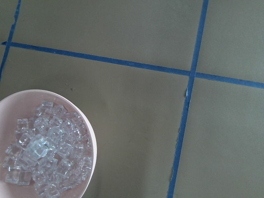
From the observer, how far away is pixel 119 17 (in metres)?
0.401

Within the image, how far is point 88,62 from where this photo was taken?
0.399 metres

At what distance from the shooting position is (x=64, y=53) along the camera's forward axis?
407mm

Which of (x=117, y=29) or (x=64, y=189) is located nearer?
(x=64, y=189)

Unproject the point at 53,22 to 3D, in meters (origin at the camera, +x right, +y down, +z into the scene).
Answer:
(-0.174, -0.166, 0.418)

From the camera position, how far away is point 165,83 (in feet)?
1.233

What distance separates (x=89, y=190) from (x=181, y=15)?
1.291 ft

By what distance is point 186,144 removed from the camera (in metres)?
0.360

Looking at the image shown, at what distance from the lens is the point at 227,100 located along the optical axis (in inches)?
14.16

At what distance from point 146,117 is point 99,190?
16.9 cm

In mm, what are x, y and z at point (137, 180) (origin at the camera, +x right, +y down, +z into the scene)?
(10, 156, 363)

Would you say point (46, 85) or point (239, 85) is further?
point (46, 85)

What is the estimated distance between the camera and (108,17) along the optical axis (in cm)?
40.4

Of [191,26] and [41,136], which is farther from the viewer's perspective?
[191,26]

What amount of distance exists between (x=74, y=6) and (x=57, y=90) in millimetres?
187

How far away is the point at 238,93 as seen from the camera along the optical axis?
0.358 m

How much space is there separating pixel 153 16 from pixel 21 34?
292 millimetres

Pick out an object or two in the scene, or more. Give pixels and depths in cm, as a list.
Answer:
- ice (46,157): 34.1 cm
